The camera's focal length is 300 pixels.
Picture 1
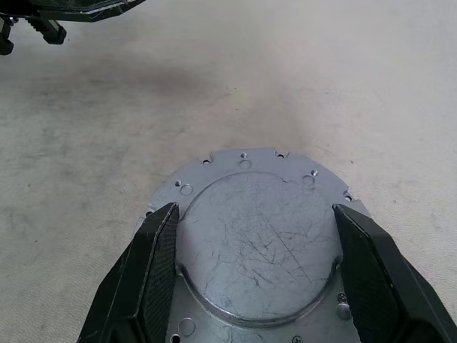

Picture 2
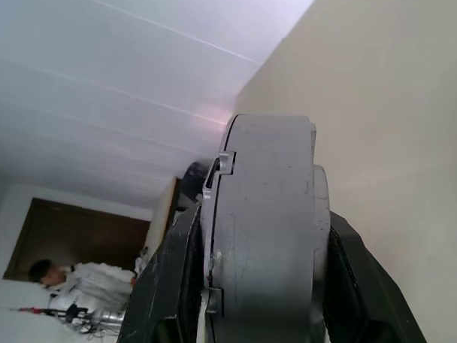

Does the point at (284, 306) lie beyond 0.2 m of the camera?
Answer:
no
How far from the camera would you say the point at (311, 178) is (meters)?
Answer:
0.078 m
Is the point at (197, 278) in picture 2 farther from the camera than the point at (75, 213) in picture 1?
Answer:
no
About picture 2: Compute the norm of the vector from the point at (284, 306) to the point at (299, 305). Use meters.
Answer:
0.003 m
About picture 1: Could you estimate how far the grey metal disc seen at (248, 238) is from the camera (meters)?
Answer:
0.100 m
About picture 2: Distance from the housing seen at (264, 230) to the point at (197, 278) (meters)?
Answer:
0.021 m
